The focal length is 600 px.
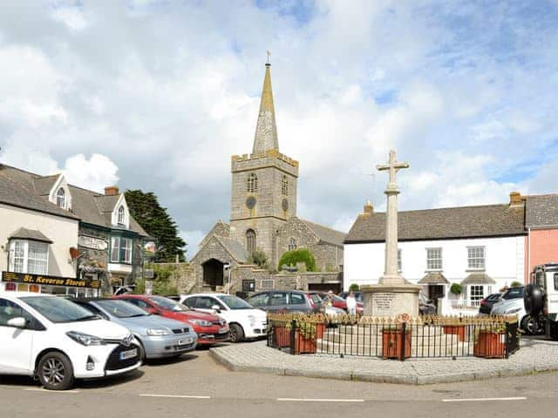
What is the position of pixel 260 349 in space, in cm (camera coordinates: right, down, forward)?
(-46, 344, 1459)

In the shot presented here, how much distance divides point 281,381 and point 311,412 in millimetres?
2710

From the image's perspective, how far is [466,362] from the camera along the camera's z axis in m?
12.3

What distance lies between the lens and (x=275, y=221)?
229 ft

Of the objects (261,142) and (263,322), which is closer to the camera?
(263,322)

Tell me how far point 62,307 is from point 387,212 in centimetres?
917

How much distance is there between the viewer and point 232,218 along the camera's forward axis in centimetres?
7256

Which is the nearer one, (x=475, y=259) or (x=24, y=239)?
(x=24, y=239)

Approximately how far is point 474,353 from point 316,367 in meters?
3.93

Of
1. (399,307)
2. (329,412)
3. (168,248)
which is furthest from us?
(168,248)

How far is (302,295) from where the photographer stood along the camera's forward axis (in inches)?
805

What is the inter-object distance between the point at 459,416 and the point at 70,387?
20.1 feet

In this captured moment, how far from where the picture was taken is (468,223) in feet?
141

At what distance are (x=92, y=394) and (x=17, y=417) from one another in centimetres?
182

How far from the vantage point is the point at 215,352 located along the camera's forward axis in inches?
550

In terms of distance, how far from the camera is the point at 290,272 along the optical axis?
53.3 meters

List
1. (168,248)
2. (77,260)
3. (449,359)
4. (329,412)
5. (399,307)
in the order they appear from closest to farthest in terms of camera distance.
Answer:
(329,412)
(449,359)
(399,307)
(77,260)
(168,248)

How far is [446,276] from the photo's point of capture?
4231 cm

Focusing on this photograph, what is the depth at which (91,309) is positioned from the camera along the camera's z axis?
13.4 metres

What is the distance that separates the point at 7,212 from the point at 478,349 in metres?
24.5

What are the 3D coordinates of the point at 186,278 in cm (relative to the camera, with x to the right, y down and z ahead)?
(-872, 651, 5616)

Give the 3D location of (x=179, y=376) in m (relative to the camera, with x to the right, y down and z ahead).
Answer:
(-1.92, 3.22, 11.47)

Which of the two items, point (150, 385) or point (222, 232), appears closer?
point (150, 385)
